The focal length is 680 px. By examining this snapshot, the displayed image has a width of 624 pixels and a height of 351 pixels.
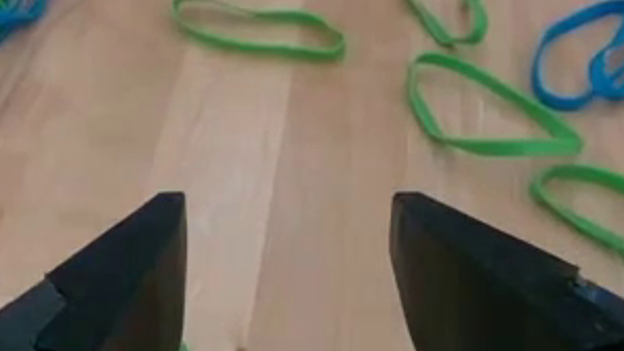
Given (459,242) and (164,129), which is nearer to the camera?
(459,242)

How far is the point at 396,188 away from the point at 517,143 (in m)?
0.051

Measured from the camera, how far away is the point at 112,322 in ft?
0.213

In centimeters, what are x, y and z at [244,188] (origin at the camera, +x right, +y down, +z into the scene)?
(-2.5, 0.4, 24.8)

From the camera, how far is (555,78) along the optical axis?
289 millimetres

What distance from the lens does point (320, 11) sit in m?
0.305

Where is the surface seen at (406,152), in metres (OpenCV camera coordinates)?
(0.035, -0.009, 0.263)

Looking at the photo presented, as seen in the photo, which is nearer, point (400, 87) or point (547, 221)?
point (547, 221)

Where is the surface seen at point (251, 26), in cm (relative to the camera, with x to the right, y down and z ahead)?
(-2.7, -6.6, 29.7)

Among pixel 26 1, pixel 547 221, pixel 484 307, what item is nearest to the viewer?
pixel 484 307

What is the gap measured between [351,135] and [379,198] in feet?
0.097

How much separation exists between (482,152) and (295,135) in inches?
2.75

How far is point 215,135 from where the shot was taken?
0.858 ft

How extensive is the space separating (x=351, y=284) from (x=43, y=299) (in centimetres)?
16.8

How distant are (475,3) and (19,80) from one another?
0.204 meters

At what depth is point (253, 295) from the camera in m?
0.224

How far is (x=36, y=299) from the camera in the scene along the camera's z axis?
68mm

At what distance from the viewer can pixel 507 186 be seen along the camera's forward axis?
0.257 m

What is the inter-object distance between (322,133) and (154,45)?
85 millimetres

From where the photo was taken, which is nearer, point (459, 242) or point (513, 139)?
point (459, 242)

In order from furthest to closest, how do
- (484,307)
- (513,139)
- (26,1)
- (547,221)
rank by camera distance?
1. (26,1)
2. (513,139)
3. (547,221)
4. (484,307)

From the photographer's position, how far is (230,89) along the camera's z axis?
275mm

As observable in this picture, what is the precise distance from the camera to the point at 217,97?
0.893 ft
